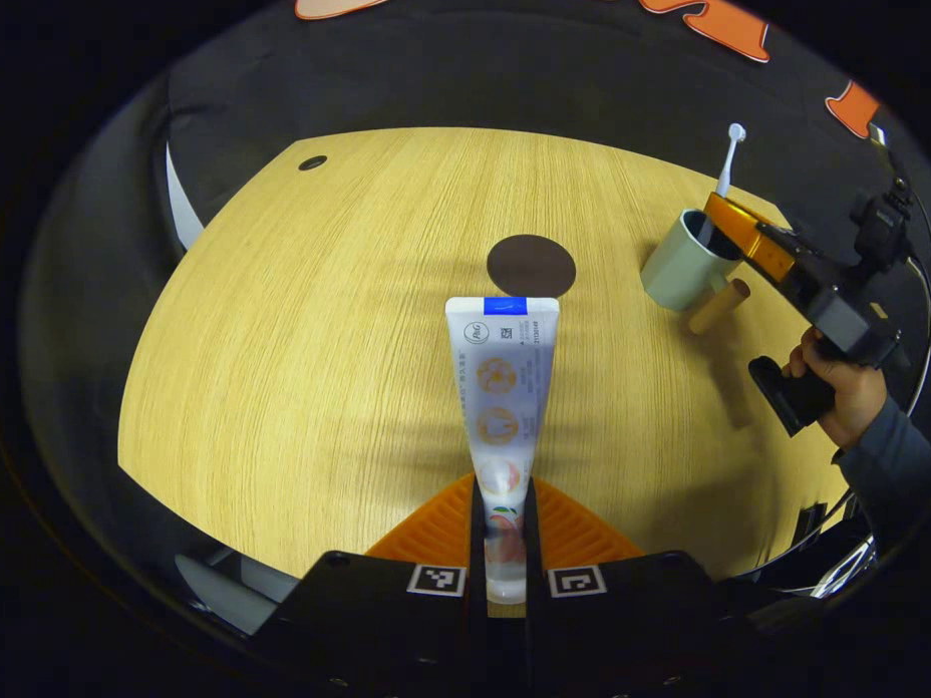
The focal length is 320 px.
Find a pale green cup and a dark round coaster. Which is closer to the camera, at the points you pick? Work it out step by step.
Pale green cup: pixel (685, 264), depth ≈ 25.9 cm
Dark round coaster: pixel (531, 265), depth ≈ 32.7 cm
Comparison: 25.9 < 32.7
Closer: pale green cup
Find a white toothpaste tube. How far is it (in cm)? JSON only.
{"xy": [503, 377], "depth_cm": 10.3}
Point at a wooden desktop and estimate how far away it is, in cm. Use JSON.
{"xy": [312, 357], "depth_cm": 26.5}
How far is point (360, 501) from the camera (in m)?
0.210
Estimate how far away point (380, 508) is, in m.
0.209
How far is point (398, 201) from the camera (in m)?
0.375
